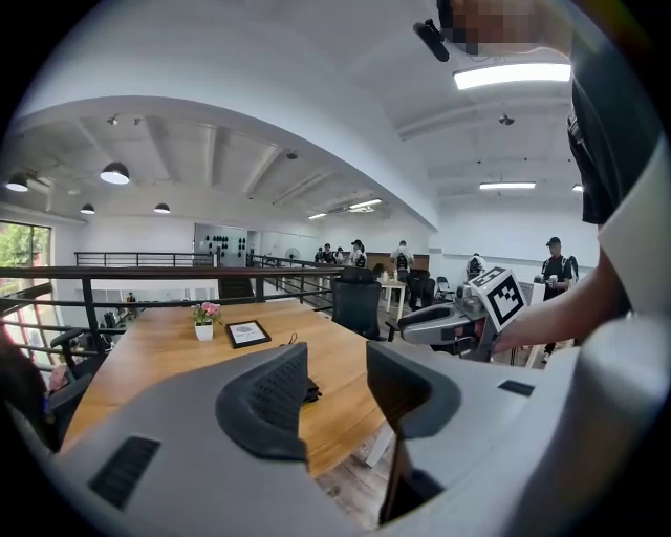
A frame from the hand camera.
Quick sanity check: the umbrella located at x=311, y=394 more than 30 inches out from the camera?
No.
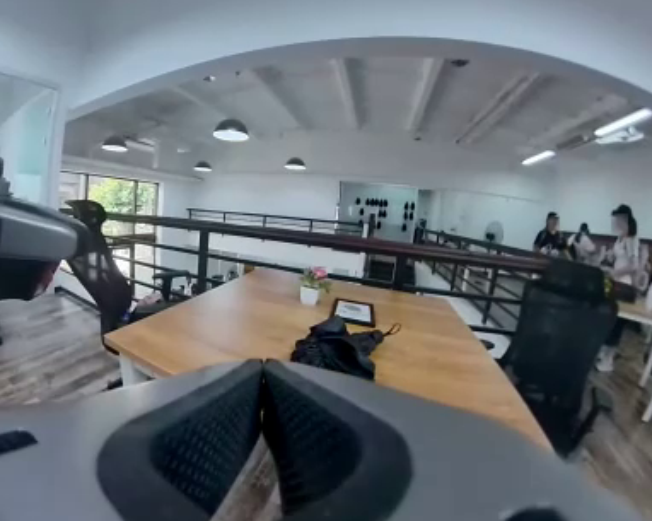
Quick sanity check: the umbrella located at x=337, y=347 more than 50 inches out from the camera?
No.
